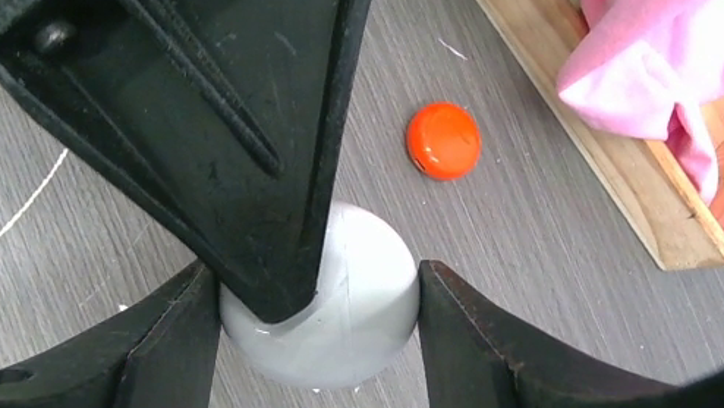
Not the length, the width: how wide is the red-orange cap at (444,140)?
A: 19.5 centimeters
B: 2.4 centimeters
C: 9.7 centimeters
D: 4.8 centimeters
D
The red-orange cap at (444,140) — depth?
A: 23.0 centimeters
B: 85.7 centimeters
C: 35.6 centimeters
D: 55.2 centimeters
C
